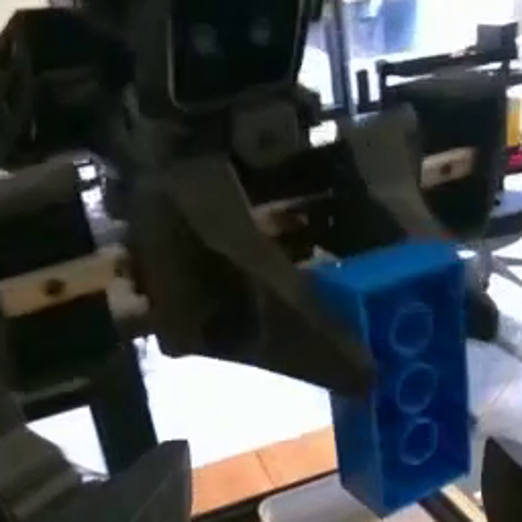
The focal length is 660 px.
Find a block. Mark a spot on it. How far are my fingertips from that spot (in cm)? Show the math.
Where the fingertips would meet: pixel (346, 465), depth: about 10.9 cm
Block: pixel (388, 290), depth: about 17.8 cm
Ahead = object depth - fingertip depth = 17.8 - 10.9 = 6.9 cm
Right of the fingertips: about 1.8 cm
Down from the fingertips: about -3.5 cm
Distance = sqrt(ahead^2 + right^2 + down^2) = sqrt(6.9^2 + 1.8^2 + (-3.5)^2) = 7.9 cm
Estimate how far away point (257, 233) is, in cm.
19.9
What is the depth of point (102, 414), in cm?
98.6
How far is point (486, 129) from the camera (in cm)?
24.2
